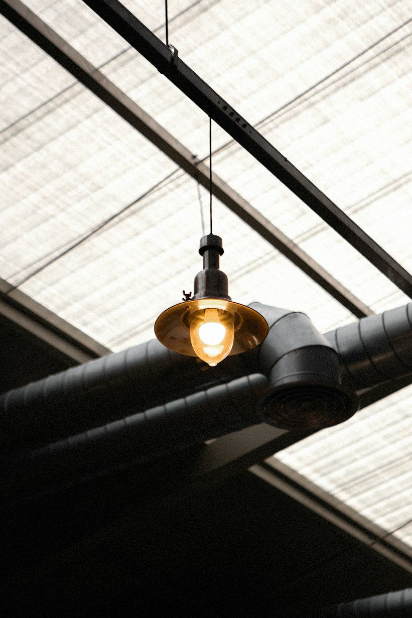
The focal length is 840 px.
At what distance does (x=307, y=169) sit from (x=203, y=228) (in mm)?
1490

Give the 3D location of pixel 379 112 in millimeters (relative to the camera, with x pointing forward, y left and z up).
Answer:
(9949, -2045, 2318)

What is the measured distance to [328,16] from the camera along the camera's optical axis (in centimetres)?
908

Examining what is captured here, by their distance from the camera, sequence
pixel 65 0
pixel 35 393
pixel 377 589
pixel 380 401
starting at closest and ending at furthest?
pixel 65 0
pixel 35 393
pixel 380 401
pixel 377 589

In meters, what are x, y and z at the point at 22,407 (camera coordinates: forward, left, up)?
(10.23, 2.23, -1.20)

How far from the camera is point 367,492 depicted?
1636 centimetres

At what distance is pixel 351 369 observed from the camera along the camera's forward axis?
933cm

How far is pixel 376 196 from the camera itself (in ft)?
35.2

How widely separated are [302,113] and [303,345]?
307 cm

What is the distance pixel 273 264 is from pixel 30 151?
11.6 feet

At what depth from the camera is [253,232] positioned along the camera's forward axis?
35.8ft

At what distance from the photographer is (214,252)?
19.8ft

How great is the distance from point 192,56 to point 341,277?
3959 mm

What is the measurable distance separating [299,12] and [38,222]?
13.3 ft

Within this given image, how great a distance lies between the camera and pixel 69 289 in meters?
11.4

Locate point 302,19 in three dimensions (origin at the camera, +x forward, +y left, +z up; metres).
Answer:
(9.07, -1.04, 3.11)

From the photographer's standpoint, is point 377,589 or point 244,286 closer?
point 244,286

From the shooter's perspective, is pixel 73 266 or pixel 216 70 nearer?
pixel 216 70

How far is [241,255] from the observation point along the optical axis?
11.2m

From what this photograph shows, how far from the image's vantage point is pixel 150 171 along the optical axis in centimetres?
1015

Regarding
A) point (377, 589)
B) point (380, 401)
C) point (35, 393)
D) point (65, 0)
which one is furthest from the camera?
point (377, 589)

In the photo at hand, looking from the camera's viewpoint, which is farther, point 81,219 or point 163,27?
point 81,219

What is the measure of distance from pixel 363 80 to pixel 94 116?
3.10 metres
